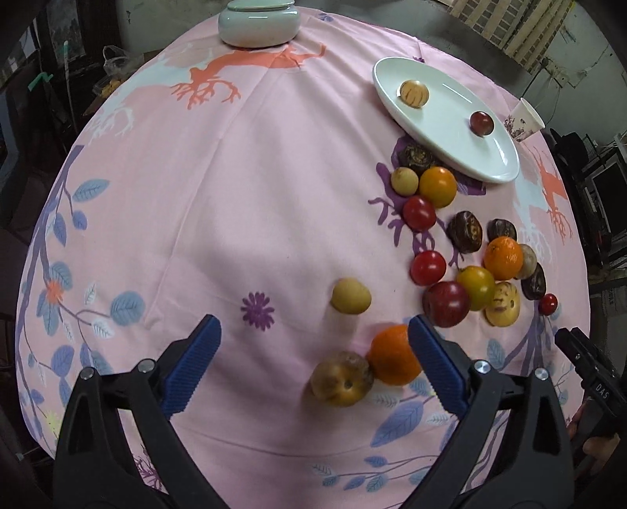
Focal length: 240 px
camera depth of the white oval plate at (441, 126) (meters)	0.272
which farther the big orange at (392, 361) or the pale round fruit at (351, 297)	pale round fruit
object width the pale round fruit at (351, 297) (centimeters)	2.8
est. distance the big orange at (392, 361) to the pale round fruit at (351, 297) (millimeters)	53
